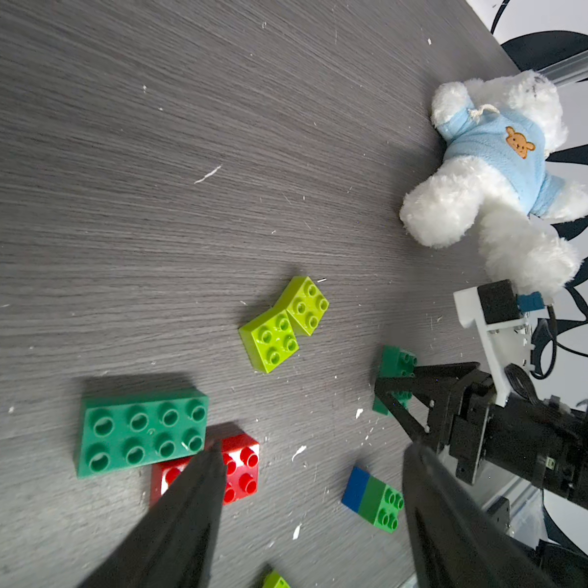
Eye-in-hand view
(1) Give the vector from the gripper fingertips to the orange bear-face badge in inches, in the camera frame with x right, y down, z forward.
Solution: (9.4, -8.0, 11.0)
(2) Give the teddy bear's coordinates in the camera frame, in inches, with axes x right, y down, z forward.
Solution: (8.6, -7.0, 14.9)
